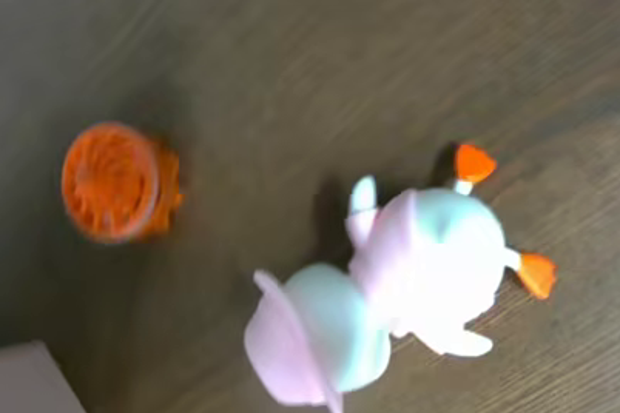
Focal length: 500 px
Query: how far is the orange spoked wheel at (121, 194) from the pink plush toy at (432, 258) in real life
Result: About 14.8 centimeters, straight-line.
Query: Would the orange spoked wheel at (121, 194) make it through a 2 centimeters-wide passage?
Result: no
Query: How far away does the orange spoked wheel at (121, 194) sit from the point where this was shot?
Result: 22.6 centimeters, roughly.
